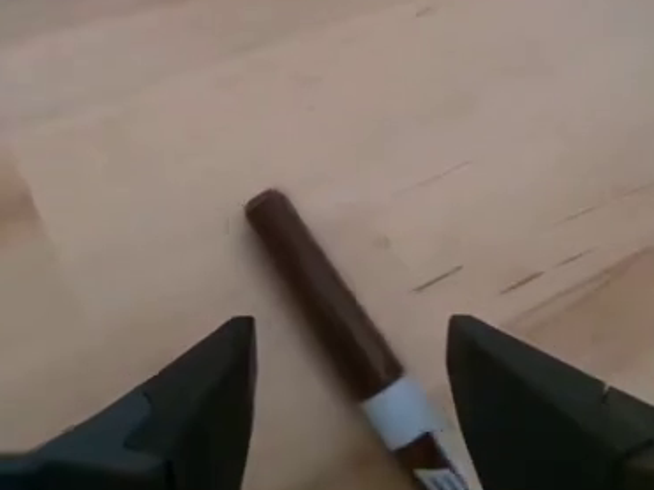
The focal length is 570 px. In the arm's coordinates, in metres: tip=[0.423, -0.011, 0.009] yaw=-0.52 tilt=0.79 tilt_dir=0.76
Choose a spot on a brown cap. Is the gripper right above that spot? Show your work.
Brown cap: pixel (332, 316)
Spot straight below the gripper: (338, 358)
Gap right in the image: about -0.001 m
Gap up in the image: about 0.008 m
Image right, in the arm's axes = (cos(yaw), sin(yaw)) = (cos(-0.52), sin(-0.52)) = (0.868, -0.497)
Image up, in the arm's axes = (-sin(yaw), cos(yaw)) = (0.497, 0.868)
Move = gap right * image right + gap up * image up = -0.001 * (0.868, -0.497) + 0.008 * (0.497, 0.868) = (0.003, 0.007) m
New position = tip + move = (0.423, -0.011) + (0.003, 0.007) = (0.426, -0.004) m
Distance to move = sqrt(0.003^2 + 0.007^2) = 0.008 m
Lined up (within 0.02 m)? 0.008 < 0.02, so yes
